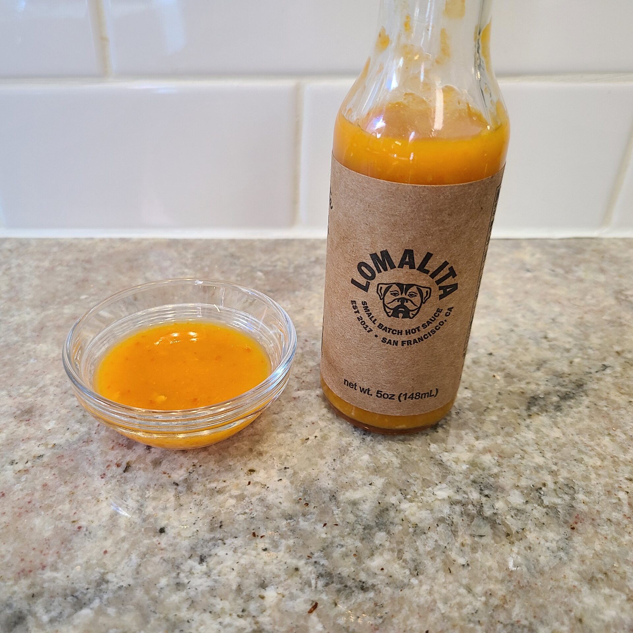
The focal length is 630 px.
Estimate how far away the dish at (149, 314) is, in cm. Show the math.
Opposite edges: (63, 360), (292, 360)
Real size ≈ 7.4 cm
Apparent size = 292 - 63 = 229 px
Distance from the camera = focal length * real size / apparent size = 630 * 7.4 / 229 = 20.4 cm
